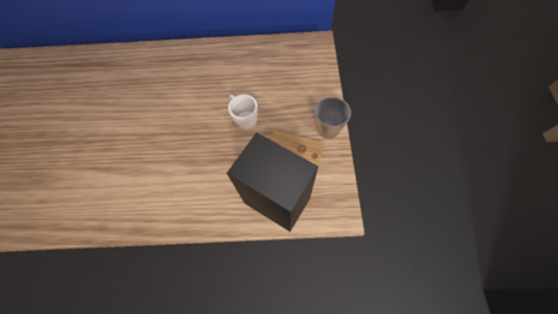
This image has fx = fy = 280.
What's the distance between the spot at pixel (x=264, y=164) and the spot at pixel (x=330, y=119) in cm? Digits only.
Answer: 34.4
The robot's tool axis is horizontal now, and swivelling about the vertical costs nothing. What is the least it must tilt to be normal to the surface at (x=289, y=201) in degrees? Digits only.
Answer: 89
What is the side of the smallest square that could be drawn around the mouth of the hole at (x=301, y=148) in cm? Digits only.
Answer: 2.5
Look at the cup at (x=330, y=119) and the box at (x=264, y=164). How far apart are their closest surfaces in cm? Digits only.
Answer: 15.4
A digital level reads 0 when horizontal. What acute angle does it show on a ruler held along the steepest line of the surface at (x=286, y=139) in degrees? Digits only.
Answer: 0
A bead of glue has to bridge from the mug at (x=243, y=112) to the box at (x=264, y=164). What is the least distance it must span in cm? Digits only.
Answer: 13.3
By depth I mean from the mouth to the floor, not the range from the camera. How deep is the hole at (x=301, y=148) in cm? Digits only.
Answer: 1.1
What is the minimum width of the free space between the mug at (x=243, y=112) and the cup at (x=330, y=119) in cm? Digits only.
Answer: 15.2
